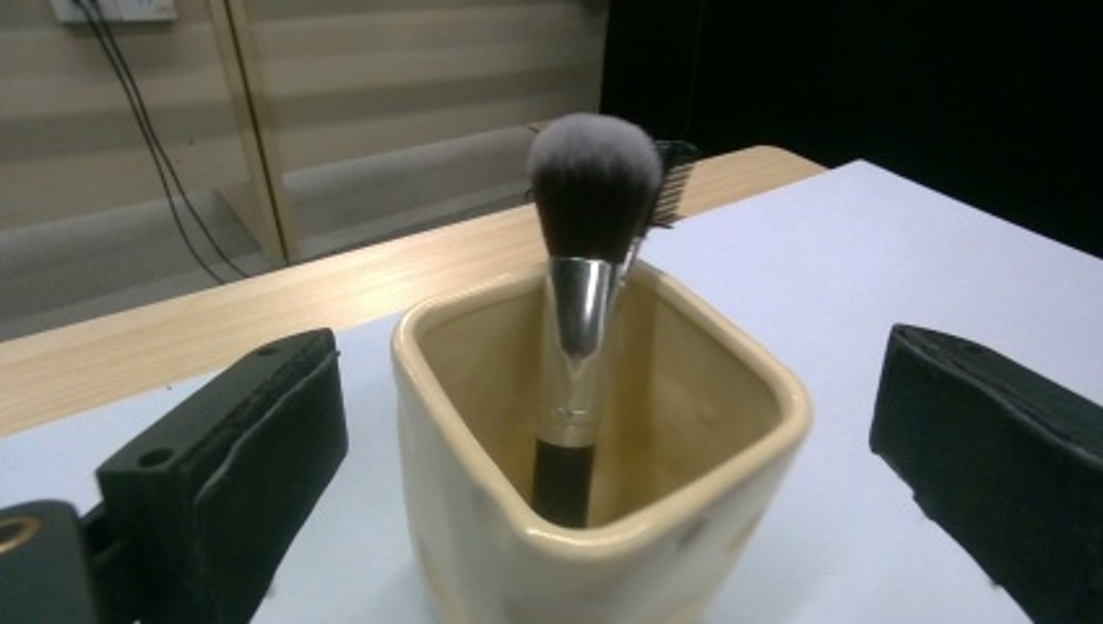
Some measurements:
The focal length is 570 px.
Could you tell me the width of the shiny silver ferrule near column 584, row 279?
17 millimetres.
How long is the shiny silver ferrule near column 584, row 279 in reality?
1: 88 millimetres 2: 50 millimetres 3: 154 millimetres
2
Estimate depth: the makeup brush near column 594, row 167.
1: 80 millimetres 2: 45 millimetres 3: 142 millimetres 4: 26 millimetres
3
